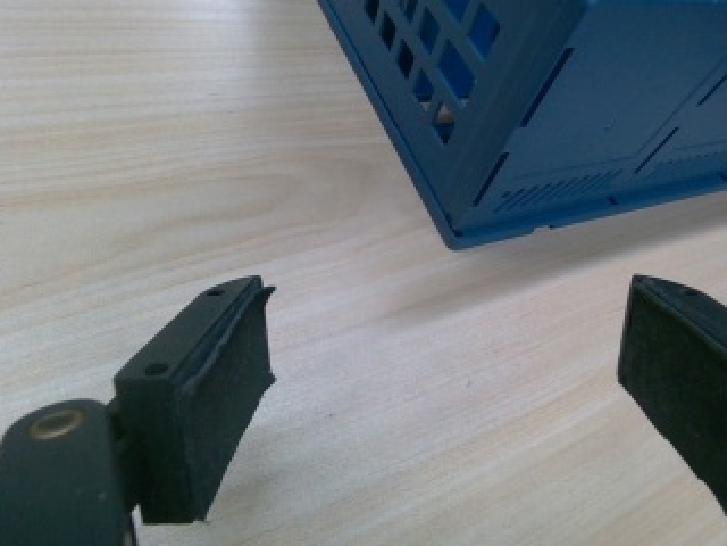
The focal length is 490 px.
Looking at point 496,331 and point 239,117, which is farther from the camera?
point 239,117

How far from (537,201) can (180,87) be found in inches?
5.74

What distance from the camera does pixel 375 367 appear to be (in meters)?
0.154

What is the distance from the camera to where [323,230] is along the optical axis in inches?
6.95

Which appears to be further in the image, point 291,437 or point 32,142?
point 32,142

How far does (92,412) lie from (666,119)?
0.190 metres

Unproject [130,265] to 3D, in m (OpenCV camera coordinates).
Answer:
(-0.071, -0.002, 0.155)

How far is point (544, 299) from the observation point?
0.182 meters

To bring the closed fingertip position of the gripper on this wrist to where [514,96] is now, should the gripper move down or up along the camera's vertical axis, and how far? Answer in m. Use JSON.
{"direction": "up", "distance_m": 0.057}

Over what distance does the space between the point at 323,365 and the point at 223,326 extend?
7.2cm

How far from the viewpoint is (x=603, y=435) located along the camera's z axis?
0.157 m

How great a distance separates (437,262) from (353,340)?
0.045m

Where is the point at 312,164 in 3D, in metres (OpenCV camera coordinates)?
(-0.019, -0.041, 0.191)

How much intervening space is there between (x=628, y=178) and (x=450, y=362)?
11.5 centimetres

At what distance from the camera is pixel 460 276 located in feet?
0.587

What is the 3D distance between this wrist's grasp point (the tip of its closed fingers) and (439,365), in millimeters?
51

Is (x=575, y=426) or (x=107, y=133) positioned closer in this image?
(x=575, y=426)

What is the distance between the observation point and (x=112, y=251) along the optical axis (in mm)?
156

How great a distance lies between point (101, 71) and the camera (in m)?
0.193

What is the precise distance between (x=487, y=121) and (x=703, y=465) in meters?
0.110

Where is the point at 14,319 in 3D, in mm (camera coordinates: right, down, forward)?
(-95, 13, 140)

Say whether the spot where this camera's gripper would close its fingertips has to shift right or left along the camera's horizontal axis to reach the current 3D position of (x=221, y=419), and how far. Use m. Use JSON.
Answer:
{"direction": "left", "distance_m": 0.039}

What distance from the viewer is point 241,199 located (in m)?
0.176

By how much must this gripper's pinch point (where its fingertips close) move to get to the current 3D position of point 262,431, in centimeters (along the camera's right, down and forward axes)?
(-4.5, 3.6, 2.5)

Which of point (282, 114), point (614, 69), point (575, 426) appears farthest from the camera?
point (282, 114)

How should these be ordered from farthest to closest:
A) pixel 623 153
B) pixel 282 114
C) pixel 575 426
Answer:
pixel 282 114
pixel 623 153
pixel 575 426

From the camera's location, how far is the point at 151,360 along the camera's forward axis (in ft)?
0.232
